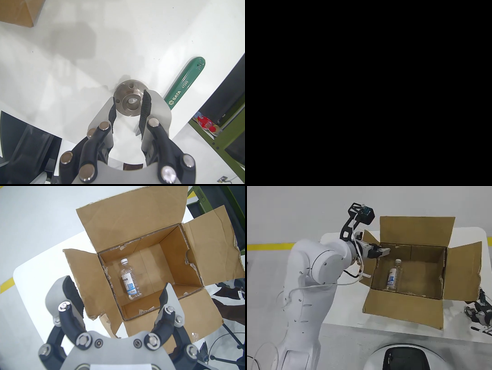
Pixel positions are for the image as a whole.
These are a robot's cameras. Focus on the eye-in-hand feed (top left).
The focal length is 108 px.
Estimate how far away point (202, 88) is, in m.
0.161
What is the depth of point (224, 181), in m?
1.347
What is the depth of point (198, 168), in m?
1.196
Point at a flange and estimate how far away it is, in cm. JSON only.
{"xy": [125, 92], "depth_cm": 14.5}
